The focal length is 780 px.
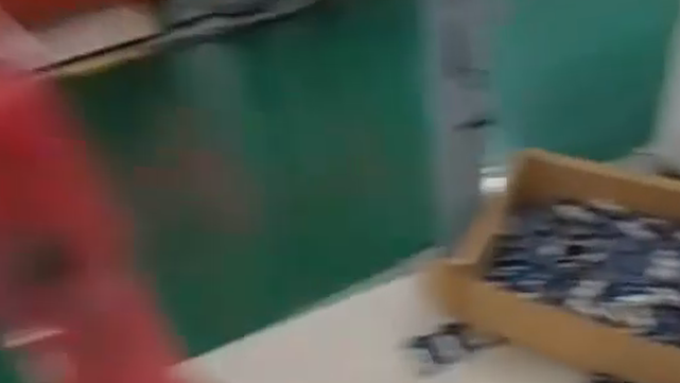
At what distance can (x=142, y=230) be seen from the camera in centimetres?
75.5

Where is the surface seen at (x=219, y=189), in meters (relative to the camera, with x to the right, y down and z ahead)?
(-0.121, -0.002, 0.811)

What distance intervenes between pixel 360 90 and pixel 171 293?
30.6 centimetres

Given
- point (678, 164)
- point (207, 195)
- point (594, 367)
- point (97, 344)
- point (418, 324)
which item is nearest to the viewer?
point (97, 344)

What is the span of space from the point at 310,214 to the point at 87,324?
668 millimetres

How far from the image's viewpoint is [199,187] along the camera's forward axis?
798 mm

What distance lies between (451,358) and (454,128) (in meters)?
0.15

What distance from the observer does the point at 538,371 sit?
1.575ft

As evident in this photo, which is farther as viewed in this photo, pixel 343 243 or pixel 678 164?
pixel 343 243

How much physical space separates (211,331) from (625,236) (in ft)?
1.47

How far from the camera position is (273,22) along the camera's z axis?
0.86 meters

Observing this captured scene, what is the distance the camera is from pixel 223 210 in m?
0.81

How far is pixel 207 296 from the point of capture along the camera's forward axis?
796mm

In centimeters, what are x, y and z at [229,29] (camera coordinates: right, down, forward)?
(-11.2, -16.8, 82.8)

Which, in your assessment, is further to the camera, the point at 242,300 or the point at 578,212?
the point at 242,300

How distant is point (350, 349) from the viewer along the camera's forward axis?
0.50m

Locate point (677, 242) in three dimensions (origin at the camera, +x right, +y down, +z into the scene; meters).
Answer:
(0.224, 0.034, 0.494)

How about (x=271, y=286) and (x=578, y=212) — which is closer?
(x=578, y=212)

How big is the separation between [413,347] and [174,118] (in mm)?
401

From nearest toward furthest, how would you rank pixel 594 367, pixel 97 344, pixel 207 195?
pixel 97 344
pixel 594 367
pixel 207 195

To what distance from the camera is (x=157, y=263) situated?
0.76 metres

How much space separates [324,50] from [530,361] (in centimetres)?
49.5

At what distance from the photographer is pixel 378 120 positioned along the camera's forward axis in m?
0.90
